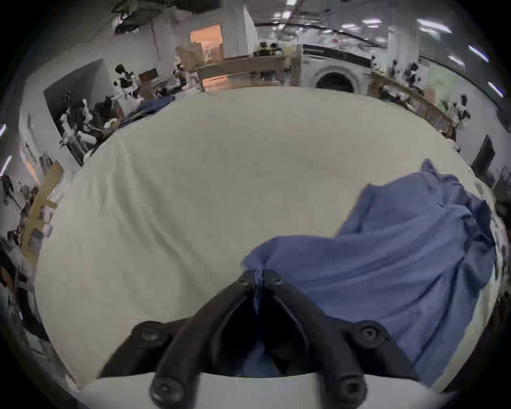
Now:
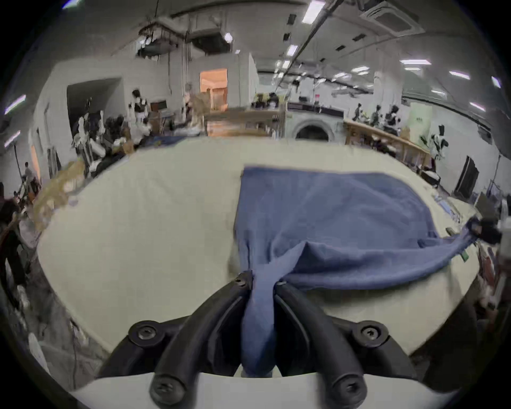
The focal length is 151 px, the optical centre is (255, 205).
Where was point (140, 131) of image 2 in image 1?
[131, 104]
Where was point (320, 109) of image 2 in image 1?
[345, 54]
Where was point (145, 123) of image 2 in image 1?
[135, 96]
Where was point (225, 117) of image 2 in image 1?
[224, 69]
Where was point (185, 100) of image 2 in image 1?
[176, 63]
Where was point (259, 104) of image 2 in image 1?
[262, 52]
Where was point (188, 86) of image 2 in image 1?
[179, 50]
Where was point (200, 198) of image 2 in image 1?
[183, 225]
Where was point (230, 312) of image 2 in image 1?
on the gripper
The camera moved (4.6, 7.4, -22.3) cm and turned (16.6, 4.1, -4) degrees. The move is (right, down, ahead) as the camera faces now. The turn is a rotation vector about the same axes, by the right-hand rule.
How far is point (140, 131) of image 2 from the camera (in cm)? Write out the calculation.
Match in image 1: (131, 104)
Lens distortion: too large to triangulate
Estimated depth ≈ 254.8 cm
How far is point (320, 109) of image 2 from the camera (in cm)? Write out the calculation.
Match in image 1: (345, 54)
Lens distortion: too large to triangulate
Estimated depth ≈ 113.1 cm
